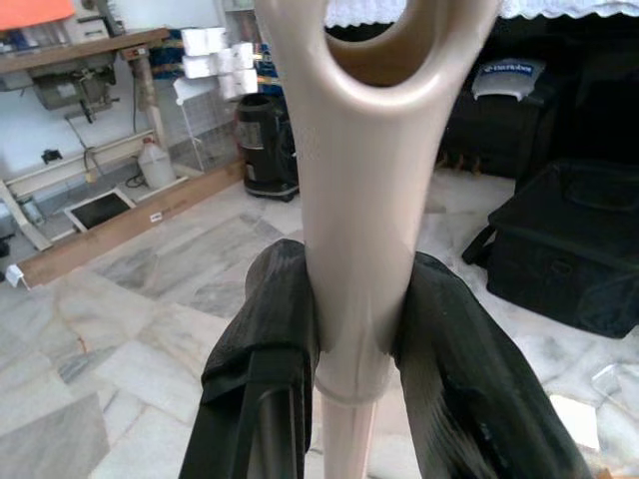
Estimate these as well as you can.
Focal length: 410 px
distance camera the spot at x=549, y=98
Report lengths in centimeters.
About 108.8 centimeters from the camera.
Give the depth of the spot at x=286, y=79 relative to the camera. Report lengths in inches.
It's roughly 2.4 inches from the lens.
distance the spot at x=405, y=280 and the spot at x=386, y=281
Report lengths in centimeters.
It's about 0.4 centimeters.
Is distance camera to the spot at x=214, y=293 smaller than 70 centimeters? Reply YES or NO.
NO.
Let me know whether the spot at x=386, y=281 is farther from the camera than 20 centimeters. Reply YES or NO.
NO.
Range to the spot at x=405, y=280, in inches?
Depth: 3.0 inches.
